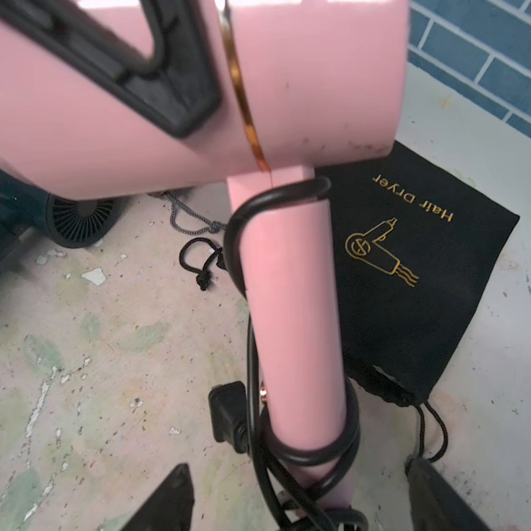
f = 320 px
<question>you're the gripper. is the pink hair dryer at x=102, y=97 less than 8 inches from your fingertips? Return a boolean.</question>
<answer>True</answer>
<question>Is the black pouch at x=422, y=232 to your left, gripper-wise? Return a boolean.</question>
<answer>False</answer>
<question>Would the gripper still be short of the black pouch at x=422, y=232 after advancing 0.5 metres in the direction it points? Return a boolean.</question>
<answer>False</answer>
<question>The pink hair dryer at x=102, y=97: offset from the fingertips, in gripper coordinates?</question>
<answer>1.9 inches to the left, then 3.7 inches up, then 1.1 inches forward</answer>
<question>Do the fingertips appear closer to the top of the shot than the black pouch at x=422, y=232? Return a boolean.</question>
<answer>False</answer>
